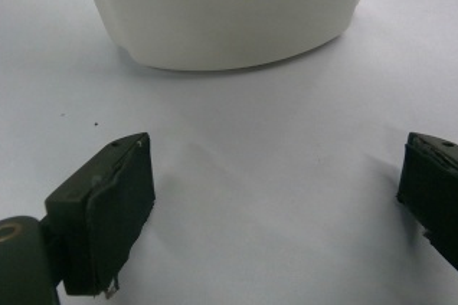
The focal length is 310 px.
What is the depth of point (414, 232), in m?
0.096
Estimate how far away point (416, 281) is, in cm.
9.0
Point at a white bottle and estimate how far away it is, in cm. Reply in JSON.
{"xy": [199, 13], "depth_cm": 9.8}
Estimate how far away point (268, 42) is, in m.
0.113
